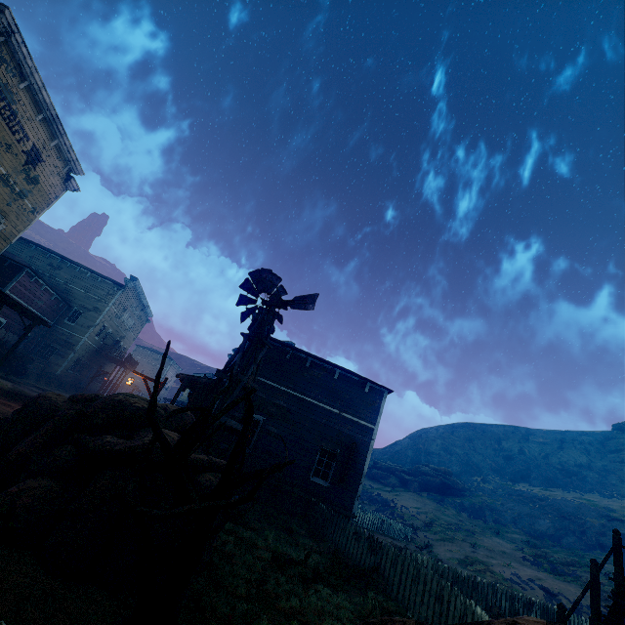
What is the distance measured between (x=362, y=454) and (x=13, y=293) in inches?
1059

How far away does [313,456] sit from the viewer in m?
15.0

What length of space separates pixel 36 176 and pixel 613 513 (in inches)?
2538

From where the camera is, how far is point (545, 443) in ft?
200

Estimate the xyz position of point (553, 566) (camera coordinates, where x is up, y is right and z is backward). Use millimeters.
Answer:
(-21395, 20245, -26281)

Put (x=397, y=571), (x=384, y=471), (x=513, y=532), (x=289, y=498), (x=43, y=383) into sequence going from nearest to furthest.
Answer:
(x=397, y=571) < (x=289, y=498) < (x=43, y=383) < (x=513, y=532) < (x=384, y=471)

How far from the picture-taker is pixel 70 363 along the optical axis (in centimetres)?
2989

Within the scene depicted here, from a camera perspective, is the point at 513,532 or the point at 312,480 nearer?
the point at 312,480

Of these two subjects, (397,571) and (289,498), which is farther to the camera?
(289,498)

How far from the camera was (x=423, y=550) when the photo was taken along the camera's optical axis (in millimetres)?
23609

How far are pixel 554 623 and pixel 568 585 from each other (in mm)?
31803

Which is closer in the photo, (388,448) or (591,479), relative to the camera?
(591,479)

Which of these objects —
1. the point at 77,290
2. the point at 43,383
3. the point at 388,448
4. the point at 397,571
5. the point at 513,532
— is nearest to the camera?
the point at 397,571

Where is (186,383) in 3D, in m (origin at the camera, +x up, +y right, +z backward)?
(-3.45, -6.16, -15.23)

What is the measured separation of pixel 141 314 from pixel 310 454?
35567mm

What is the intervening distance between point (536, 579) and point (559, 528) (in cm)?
2132

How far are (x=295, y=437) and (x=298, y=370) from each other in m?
3.27

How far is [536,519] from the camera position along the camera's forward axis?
39000mm

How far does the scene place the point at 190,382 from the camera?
53.9ft

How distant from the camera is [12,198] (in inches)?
661

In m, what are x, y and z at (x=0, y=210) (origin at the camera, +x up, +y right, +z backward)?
(5.38, -16.44, -16.47)

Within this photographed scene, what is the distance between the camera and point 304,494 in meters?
14.2

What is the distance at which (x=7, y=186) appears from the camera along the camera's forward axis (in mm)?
16172
